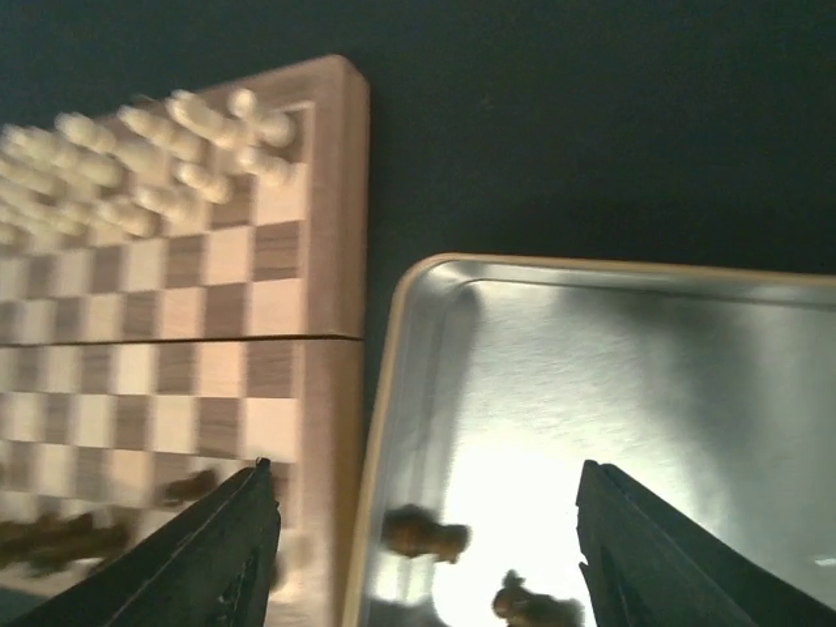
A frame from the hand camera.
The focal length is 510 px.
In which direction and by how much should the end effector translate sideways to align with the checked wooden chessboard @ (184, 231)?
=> 0.132 m left
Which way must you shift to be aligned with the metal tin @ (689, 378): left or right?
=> right
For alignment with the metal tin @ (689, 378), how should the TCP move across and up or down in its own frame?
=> 0.104 m right, then 0.038 m down
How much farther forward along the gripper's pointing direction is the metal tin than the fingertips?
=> 0.100 m
